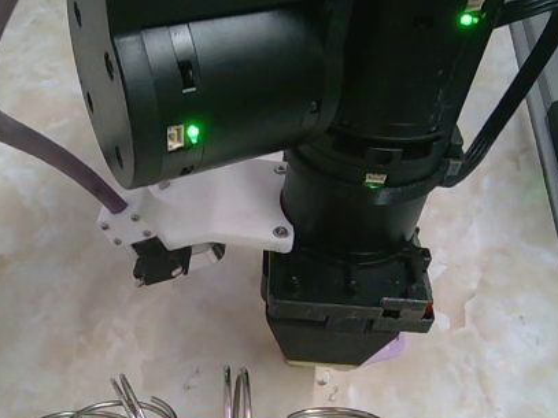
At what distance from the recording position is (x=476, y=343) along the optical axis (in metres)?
0.317

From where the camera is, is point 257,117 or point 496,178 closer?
point 257,117

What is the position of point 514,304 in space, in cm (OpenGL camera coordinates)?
(14.3, -5.9, -33.7)

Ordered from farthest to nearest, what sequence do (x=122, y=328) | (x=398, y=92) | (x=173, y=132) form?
(x=122, y=328)
(x=398, y=92)
(x=173, y=132)

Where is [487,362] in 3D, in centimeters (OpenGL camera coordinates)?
(11.7, -8.7, -30.9)

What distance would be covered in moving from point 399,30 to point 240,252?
0.224 m

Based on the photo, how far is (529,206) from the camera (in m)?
0.398

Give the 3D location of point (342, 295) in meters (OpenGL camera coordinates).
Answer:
(0.023, -0.033, -0.205)

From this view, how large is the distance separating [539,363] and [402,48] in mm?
235

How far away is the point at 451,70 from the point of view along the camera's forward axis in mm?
160

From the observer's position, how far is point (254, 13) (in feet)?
0.420

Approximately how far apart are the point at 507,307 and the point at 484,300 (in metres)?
0.014

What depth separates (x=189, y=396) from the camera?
0.922ft

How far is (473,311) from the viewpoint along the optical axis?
1.089 ft

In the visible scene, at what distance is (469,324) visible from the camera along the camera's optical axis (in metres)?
0.326

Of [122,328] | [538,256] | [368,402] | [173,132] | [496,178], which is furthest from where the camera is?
[496,178]

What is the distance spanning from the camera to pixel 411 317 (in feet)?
0.691

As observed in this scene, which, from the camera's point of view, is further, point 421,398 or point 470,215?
point 470,215

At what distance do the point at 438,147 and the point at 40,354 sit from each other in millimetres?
239

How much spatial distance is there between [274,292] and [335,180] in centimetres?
4.8

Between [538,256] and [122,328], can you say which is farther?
[538,256]

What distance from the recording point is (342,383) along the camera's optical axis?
29.3cm

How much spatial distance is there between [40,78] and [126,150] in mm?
401
